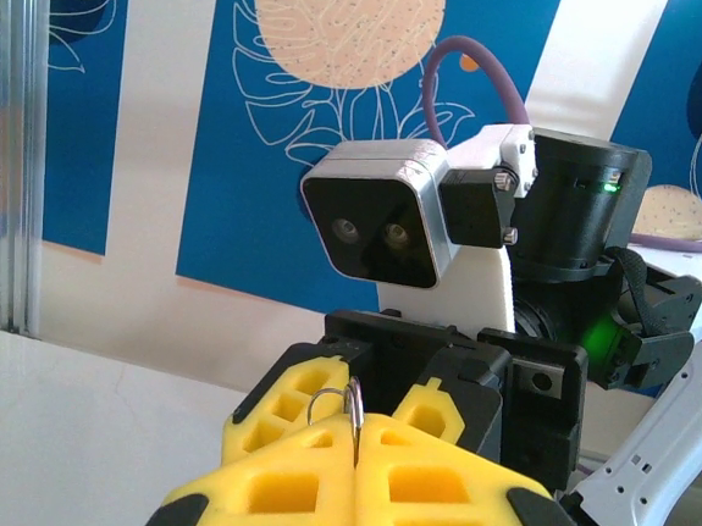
Going straight from the surface at (180,266) to the surface at (390,426) covers 69.2 centimeters.
The camera depth at the surface at (189,410) is 64.7 centimeters.
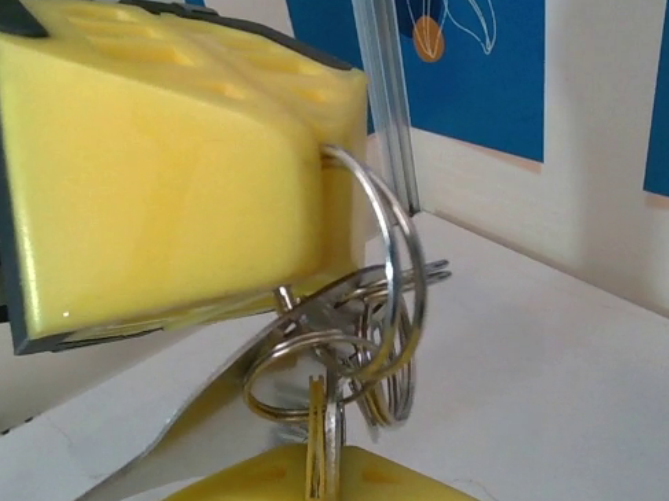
Going straight from the surface at (227,500) to the surface at (345,471) covers 1.9 centimeters.
The camera depth at the surface at (116,324) is 5.9 centimeters.
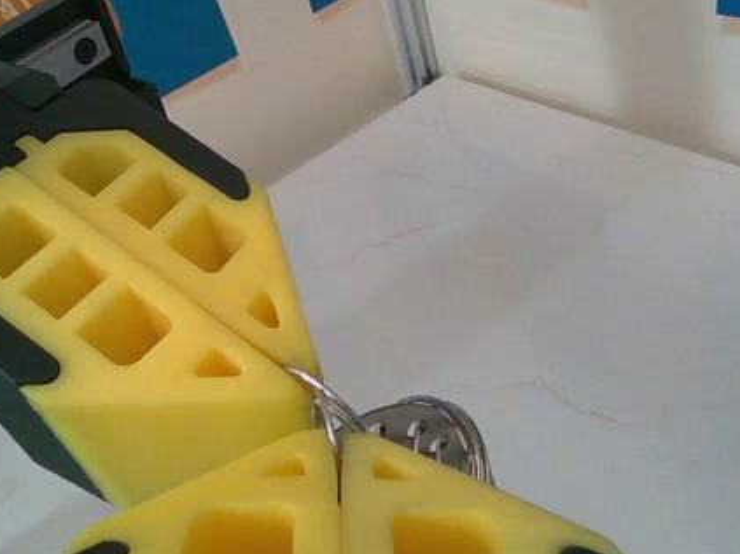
Going straight from the surface at (679,180) to the surface at (420,2) covers 40.4 centimeters.
The camera depth at the surface at (174,93) is 73.0 centimeters.
